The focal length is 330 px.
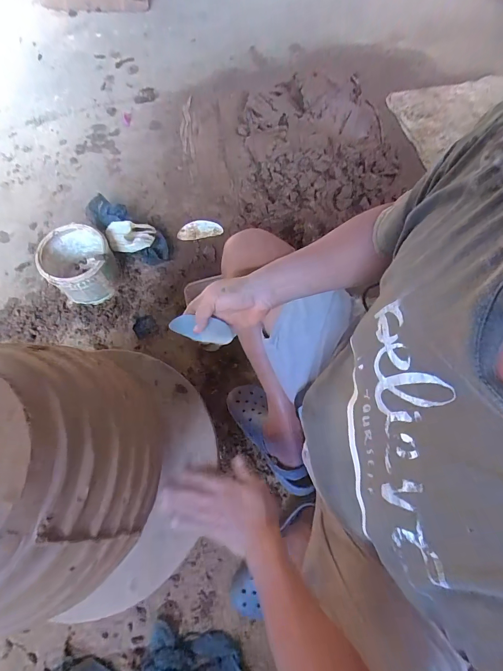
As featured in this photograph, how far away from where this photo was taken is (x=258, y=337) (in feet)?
2.022

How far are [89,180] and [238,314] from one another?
92.7 centimetres

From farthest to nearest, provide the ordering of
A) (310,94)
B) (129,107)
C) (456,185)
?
1. (129,107)
2. (310,94)
3. (456,185)

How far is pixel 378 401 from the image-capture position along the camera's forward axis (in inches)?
11.17

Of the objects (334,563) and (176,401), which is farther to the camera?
(176,401)

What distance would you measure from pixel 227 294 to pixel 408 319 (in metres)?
0.268

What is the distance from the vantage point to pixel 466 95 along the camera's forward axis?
1157 millimetres

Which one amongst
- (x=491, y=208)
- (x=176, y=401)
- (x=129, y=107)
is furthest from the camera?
(x=129, y=107)

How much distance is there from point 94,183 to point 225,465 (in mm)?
978

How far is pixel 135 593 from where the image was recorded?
0.482 m

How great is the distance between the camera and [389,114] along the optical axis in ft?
3.628

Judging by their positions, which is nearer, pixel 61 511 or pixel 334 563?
pixel 61 511

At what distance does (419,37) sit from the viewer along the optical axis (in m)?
1.117

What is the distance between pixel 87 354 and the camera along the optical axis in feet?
1.293

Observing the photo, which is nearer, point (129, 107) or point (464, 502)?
point (464, 502)

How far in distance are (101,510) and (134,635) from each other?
60.1 centimetres

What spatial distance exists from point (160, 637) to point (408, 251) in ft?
2.742

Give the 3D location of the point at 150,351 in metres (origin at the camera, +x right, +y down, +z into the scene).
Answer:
(-0.274, 0.042, 0.899)

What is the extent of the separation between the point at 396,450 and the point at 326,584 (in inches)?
12.27

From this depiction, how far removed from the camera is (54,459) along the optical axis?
0.266 metres

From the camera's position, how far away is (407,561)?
0.227m

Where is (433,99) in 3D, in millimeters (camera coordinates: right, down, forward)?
(627, -814, 1146)

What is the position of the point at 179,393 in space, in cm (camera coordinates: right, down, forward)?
(-12.9, 10.4, 59.2)
